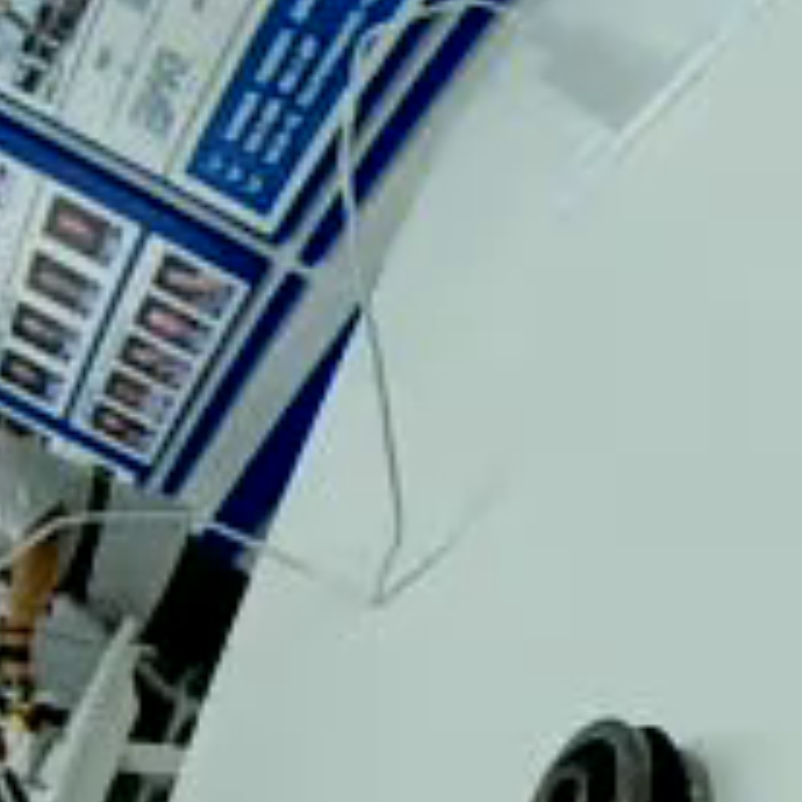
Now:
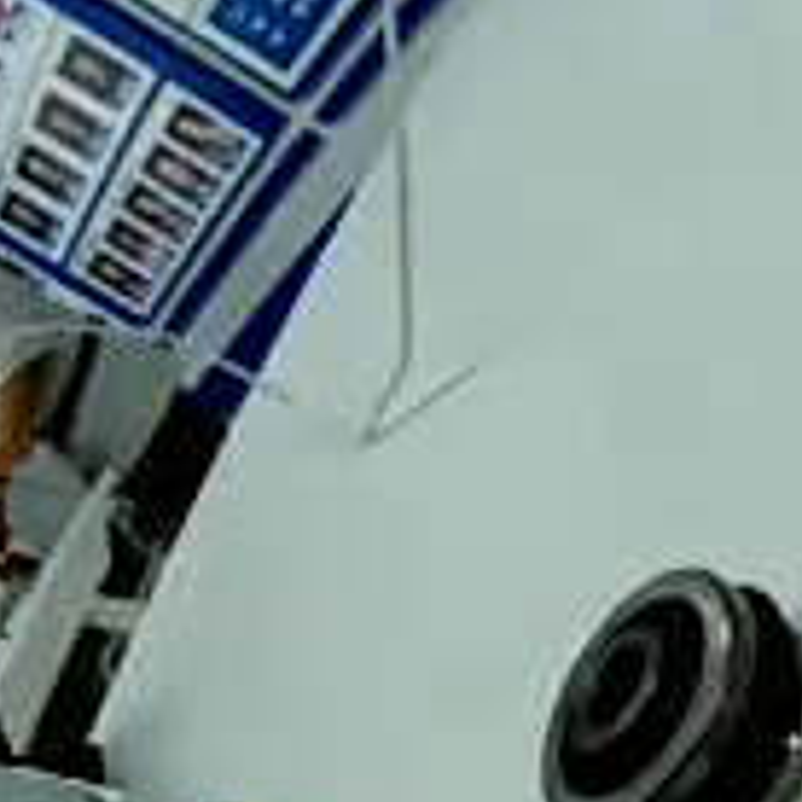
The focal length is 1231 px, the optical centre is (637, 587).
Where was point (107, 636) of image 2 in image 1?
[143, 782]
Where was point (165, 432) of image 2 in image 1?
[180, 577]
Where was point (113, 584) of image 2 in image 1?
[143, 729]
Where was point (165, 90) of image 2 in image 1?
[150, 242]
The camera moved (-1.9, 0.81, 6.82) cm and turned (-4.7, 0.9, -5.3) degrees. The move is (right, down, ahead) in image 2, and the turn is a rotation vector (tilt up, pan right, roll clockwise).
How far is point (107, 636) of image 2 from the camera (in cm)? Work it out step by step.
In image 1: (143, 782)
Lens distortion: too large to triangulate
Depth ≈ 206.5 cm
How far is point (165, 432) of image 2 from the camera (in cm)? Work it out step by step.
In image 1: (180, 577)
Lens distortion: too large to triangulate
Depth ≈ 239.1 cm
